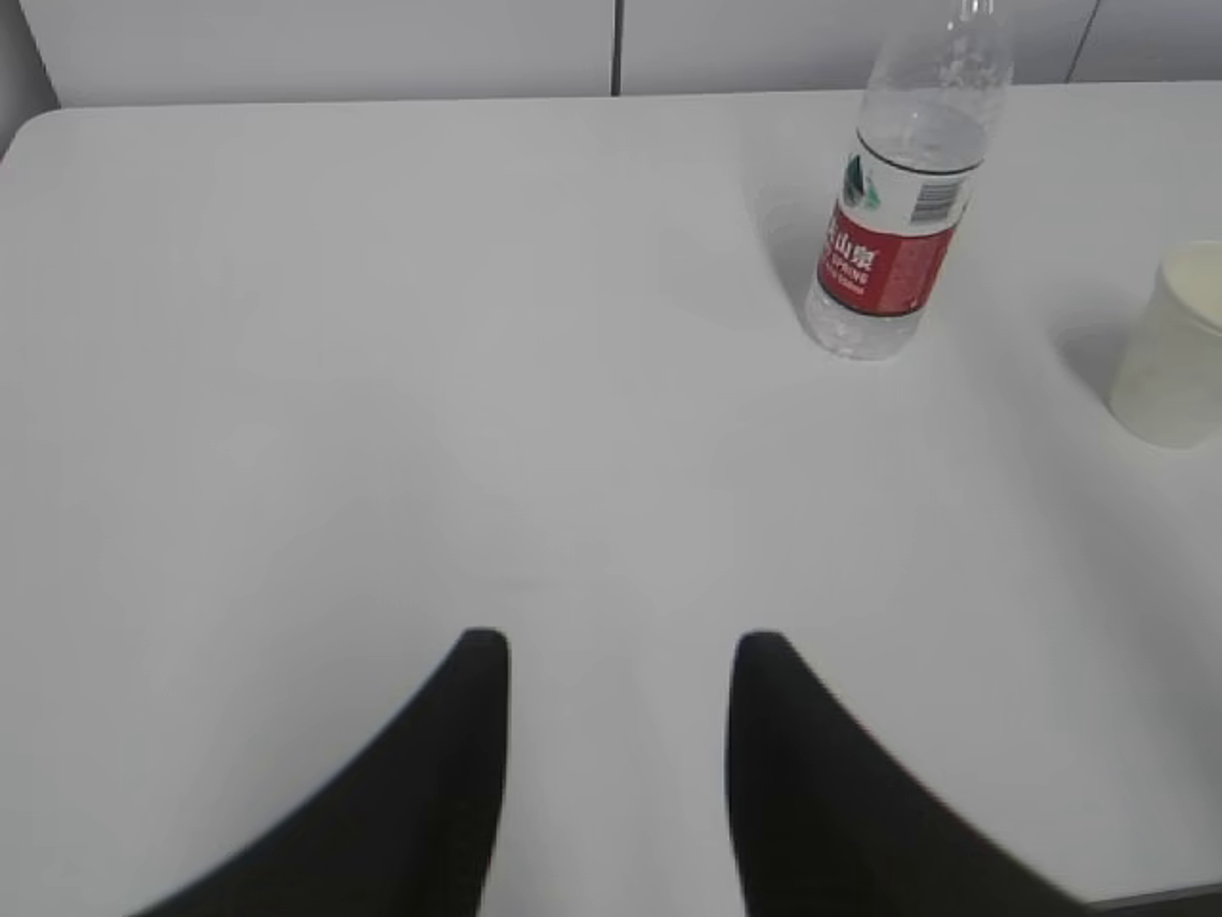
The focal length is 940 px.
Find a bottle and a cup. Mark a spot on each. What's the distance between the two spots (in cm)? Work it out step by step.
Bottle: at (900, 211), depth ≈ 44.2 cm
Cup: at (1173, 348), depth ≈ 44.6 cm
Difference across the image ≈ 14.4 cm
Depth difference = 44.6 - 44.2 = 0.4 cm
Total distance = √(difference across the image² + depth difference²) = √(14.4² + 0.4²) = 14.4 cm
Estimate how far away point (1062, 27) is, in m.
0.745
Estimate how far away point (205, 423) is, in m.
0.459
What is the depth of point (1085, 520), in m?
0.442
